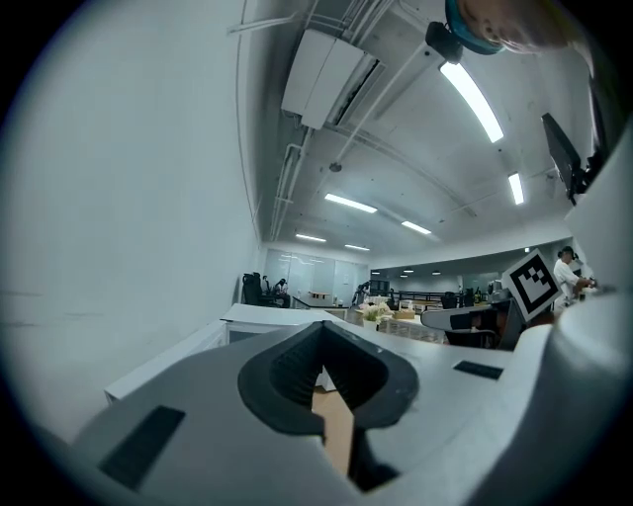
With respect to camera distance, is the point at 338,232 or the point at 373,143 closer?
the point at 373,143

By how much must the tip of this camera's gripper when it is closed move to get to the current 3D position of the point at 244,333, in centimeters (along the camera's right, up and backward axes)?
(-23.0, -19.4, -28.0)

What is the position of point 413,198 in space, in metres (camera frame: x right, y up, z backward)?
(2.574, 1.451, -3.501)

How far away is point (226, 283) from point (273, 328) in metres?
1.378

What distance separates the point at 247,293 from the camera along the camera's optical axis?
2142 mm

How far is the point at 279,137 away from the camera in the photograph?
2.043 meters

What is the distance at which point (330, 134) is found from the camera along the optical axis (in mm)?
2216

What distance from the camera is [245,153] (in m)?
1.150

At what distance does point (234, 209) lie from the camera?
135.9 centimetres

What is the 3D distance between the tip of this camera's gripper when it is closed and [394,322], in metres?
1.976

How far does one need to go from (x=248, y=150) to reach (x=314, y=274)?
4726 millimetres

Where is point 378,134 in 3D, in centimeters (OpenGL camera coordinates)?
(93.1, 182.8, -188.1)

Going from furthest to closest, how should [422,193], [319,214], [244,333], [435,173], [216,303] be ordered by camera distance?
[319,214] > [422,193] > [435,173] > [216,303] > [244,333]

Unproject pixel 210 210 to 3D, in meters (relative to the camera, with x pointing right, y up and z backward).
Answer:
(-0.690, 0.266, -0.809)

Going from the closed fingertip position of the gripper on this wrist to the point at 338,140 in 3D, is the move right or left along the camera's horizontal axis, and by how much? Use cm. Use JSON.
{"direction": "right", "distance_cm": 35.6}

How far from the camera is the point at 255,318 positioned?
44.6 cm

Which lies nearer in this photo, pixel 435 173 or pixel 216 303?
pixel 216 303

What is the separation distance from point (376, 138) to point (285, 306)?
5.289 meters

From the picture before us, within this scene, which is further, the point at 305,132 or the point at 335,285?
the point at 335,285

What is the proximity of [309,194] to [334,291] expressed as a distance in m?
3.575

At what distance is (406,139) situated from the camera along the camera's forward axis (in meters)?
1.853

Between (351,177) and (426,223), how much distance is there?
3.317 metres

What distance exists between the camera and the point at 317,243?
584.2cm

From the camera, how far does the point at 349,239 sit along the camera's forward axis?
5987 millimetres

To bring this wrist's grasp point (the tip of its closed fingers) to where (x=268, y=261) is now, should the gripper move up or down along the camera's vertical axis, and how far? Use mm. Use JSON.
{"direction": "down", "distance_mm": 315}

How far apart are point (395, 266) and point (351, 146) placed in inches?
184.76

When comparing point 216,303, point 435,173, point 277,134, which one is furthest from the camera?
point 435,173
